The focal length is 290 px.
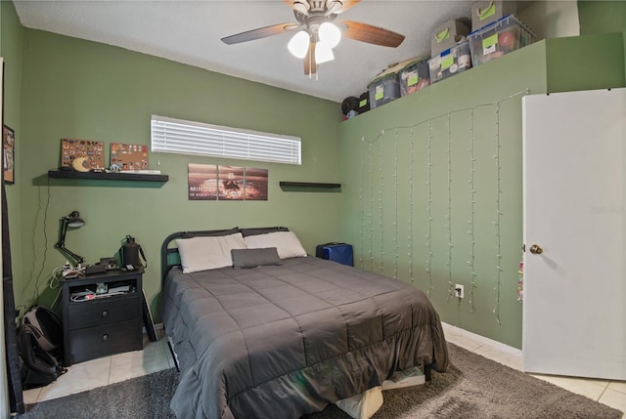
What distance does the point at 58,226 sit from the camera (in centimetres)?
255

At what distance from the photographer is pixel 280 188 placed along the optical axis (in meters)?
3.79

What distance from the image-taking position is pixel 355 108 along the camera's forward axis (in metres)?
4.09

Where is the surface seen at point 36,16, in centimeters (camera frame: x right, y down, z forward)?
(-223, -156, 234)

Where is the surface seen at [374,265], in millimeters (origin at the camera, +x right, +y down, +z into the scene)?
(797, 727, 3777)

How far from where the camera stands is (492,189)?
8.21 feet

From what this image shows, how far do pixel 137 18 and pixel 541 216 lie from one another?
354 cm

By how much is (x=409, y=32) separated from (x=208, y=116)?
2254 millimetres

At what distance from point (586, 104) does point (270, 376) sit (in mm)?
2656

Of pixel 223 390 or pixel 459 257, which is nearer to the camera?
pixel 223 390

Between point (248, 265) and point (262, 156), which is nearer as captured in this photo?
point (248, 265)

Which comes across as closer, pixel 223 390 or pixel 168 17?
pixel 223 390

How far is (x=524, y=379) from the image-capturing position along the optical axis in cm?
202

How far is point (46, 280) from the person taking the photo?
8.26 feet

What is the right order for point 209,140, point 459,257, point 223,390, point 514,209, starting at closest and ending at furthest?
point 223,390 < point 514,209 < point 459,257 < point 209,140

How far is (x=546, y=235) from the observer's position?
209 cm

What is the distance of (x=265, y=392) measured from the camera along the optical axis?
1.37 m

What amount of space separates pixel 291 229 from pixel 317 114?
5.44 ft

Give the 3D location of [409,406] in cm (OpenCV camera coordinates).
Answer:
(58, 119, 175)

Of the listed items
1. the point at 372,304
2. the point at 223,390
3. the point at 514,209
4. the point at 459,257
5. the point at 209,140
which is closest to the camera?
the point at 223,390

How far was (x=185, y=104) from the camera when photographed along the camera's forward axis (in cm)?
316

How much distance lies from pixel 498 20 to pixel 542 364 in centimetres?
268

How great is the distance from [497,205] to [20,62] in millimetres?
4157
